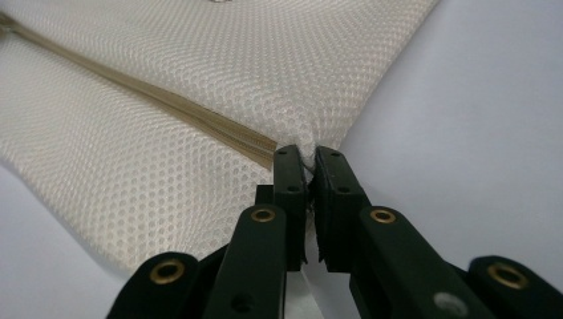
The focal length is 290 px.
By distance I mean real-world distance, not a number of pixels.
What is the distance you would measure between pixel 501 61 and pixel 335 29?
0.304 ft

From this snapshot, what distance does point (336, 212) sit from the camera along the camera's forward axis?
0.240 feet

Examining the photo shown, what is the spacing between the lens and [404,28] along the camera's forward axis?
0.152 meters

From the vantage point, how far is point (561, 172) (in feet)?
0.405

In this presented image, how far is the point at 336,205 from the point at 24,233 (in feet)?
0.504

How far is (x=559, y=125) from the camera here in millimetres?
134

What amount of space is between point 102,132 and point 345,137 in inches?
4.95

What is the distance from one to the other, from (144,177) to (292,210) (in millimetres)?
78

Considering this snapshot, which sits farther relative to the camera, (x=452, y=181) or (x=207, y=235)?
(x=452, y=181)

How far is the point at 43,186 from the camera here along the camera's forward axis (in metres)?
0.138

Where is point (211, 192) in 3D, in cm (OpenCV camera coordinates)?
(-2.6, 1.2, 10.8)

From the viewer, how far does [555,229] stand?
0.369 ft

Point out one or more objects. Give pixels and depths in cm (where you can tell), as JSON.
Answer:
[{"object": "mesh", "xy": [199, 65]}, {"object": "zipper", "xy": [165, 103], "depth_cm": 15.1}]

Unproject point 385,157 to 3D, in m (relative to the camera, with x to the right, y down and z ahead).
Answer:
(0.049, -0.001, 0.136)

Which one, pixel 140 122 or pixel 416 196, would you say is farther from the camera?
pixel 140 122

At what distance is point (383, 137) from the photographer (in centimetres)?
14.2

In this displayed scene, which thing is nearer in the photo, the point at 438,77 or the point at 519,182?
the point at 519,182

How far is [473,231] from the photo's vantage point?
0.115 meters
